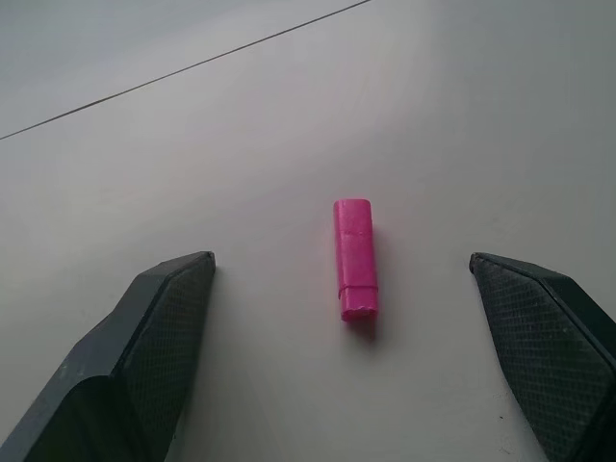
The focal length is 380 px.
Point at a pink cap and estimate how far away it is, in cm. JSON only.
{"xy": [358, 288], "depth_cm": 9.0}
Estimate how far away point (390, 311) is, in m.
0.098
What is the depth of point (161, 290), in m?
0.072
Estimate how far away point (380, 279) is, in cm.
10.3
